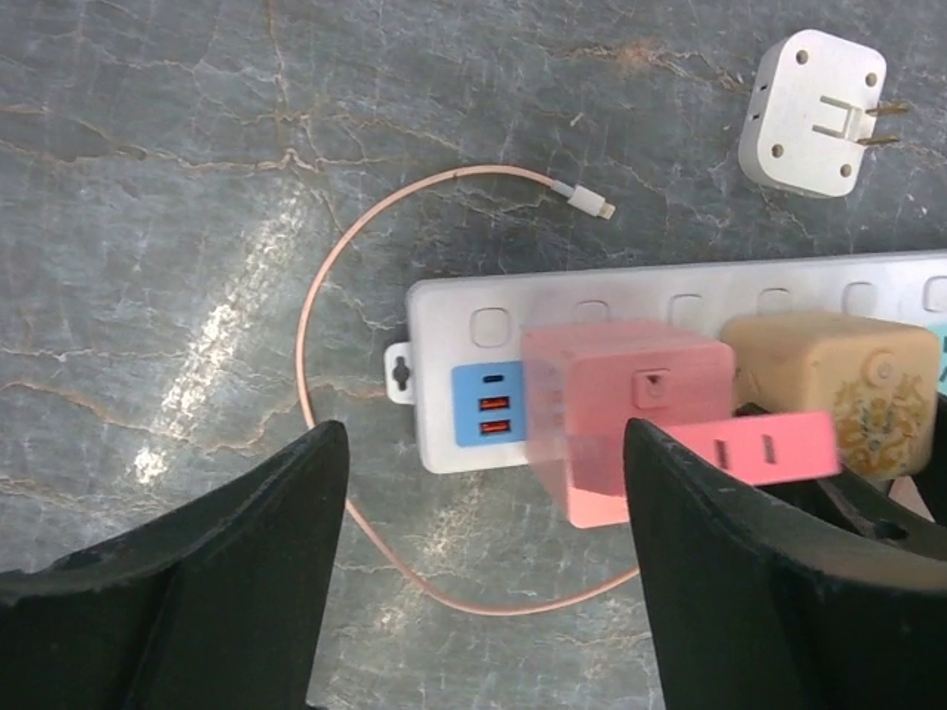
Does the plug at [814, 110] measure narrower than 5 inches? yep
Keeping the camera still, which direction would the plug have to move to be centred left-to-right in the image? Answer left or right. left
